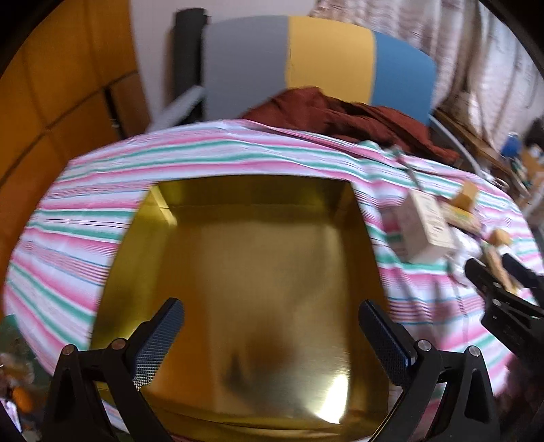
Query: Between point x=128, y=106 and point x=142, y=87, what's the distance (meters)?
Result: 0.214
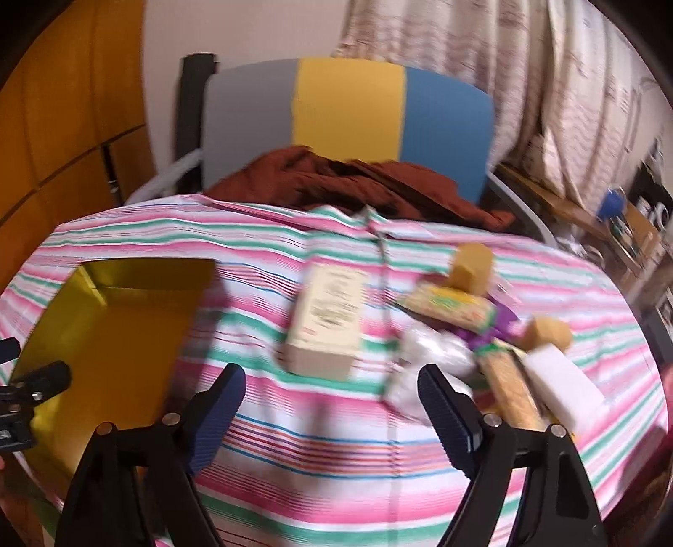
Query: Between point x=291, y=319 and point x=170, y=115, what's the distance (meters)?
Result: 1.385
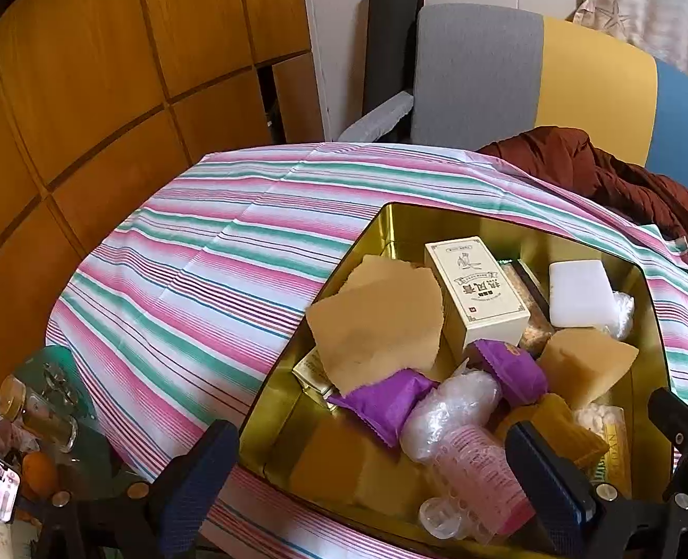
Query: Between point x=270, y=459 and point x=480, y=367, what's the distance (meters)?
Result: 0.160
